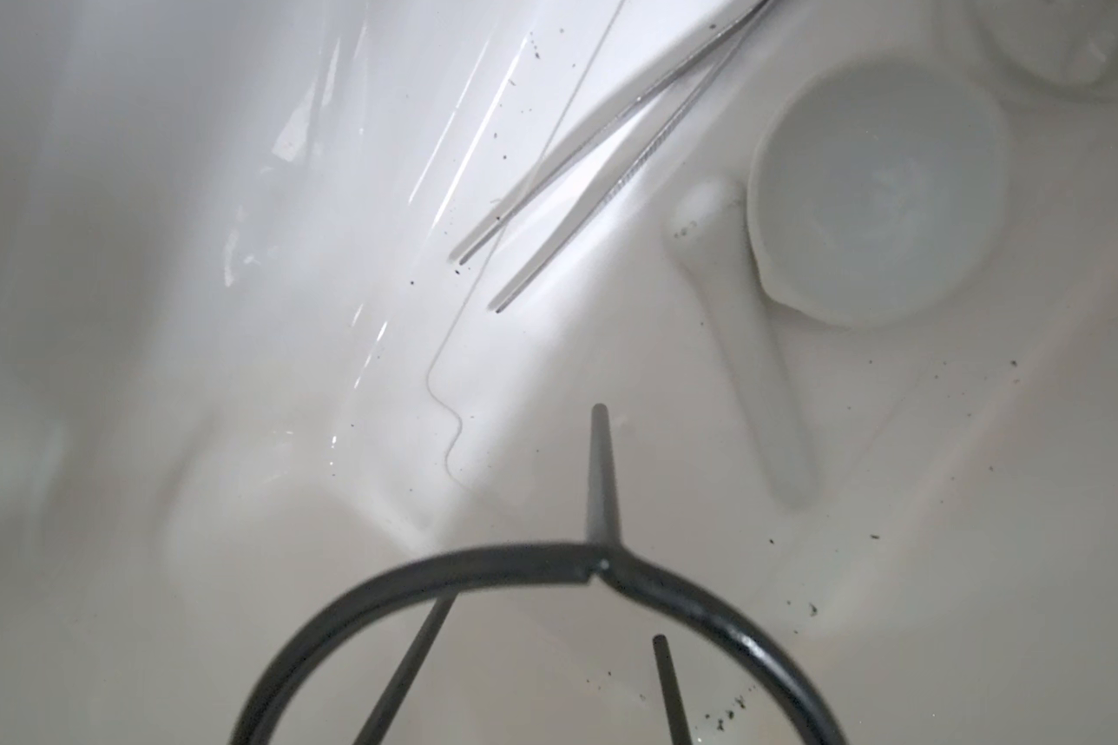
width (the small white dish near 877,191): 6 centimetres
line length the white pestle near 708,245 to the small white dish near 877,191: 4 centimetres
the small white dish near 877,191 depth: 15 centimetres
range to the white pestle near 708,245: 17 centimetres
